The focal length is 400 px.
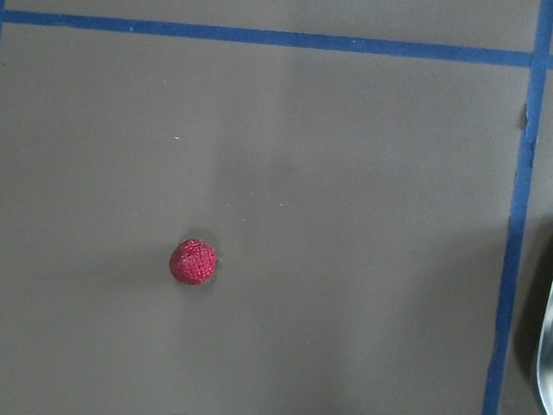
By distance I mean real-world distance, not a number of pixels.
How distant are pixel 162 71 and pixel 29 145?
11.8 centimetres

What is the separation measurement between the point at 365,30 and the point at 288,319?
8.17 inches

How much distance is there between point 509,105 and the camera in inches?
10.37

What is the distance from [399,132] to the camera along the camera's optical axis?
27.2 centimetres

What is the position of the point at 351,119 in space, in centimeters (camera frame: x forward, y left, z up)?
(27.6, -5.1, 6.0)

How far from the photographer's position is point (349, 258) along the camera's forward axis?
0.906 feet

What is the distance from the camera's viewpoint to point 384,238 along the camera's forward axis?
27.3cm

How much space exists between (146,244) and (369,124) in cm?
18.1

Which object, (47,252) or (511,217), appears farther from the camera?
(47,252)

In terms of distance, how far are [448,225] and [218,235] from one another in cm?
15.9

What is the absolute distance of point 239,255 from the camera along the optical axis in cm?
28.6

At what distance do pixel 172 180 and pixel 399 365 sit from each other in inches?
8.08

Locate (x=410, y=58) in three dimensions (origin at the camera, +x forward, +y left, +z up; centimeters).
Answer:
(27.1, -9.0, 10.0)

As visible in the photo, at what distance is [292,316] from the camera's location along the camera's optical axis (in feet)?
0.922

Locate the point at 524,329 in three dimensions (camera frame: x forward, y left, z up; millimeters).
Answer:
(263, -163, -82)

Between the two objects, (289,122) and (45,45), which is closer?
(289,122)

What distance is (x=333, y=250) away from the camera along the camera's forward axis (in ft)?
0.911

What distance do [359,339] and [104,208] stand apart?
207 mm

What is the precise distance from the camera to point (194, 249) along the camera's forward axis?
266 millimetres

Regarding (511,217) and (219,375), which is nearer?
(511,217)

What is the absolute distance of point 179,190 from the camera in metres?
0.291
